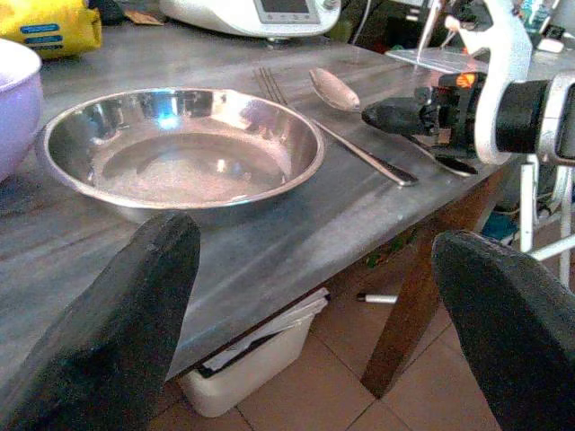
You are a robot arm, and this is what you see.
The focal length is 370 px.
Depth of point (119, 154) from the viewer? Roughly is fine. 23 cm
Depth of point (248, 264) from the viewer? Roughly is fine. 18 cm
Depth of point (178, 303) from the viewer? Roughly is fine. 9 cm
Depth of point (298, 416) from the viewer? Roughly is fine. 81 cm
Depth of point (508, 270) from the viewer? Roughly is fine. 7 cm
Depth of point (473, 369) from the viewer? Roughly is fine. 8 cm
